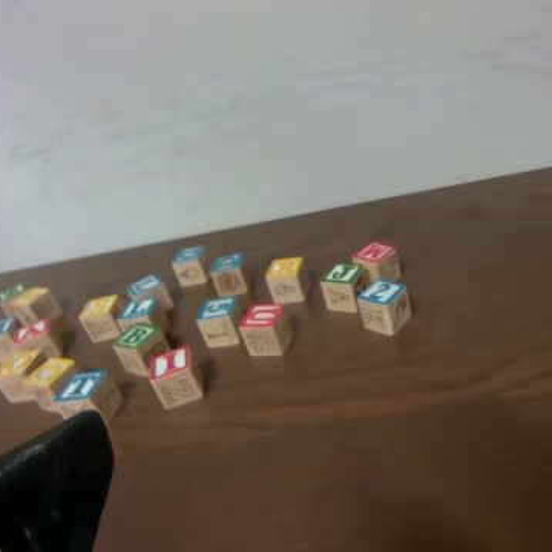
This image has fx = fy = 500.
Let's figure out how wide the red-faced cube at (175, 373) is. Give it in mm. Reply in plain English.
For the red-faced cube at (175, 373), the width is 33 mm.
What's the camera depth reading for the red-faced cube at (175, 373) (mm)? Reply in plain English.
The photo places the red-faced cube at (175, 373) at a depth of 352 mm.
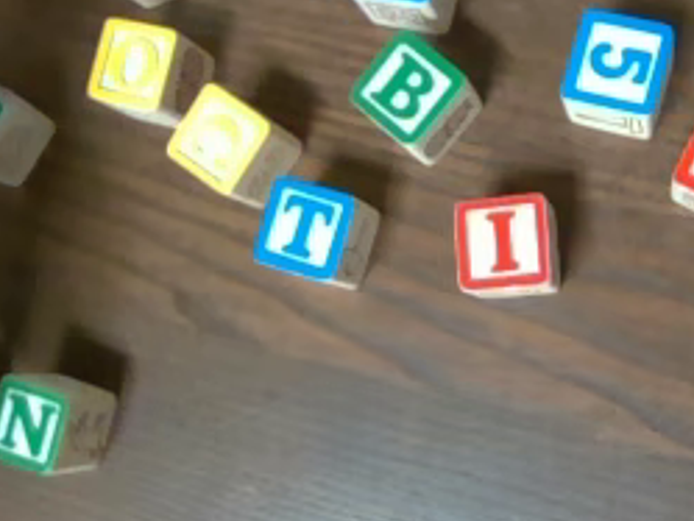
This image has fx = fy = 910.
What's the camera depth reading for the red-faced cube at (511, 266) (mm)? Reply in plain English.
The photo places the red-faced cube at (511, 266) at a depth of 289 mm.
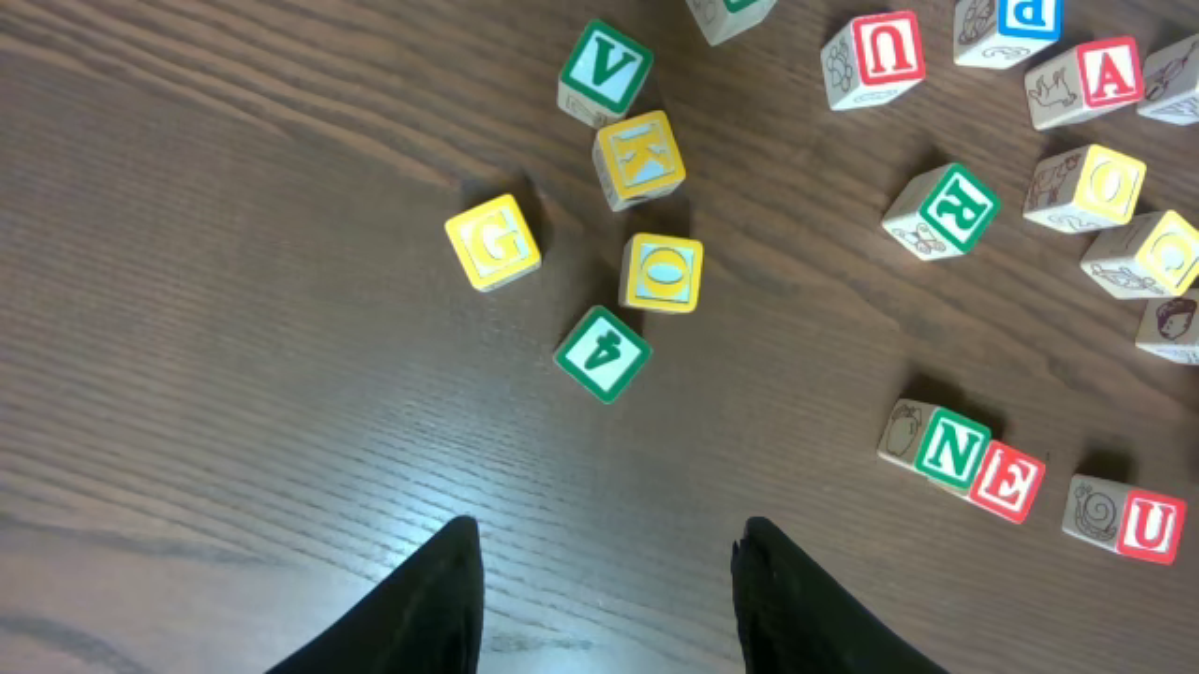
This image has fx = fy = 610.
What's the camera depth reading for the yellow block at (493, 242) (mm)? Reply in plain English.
The photo places the yellow block at (493, 242) at a depth of 244 mm.
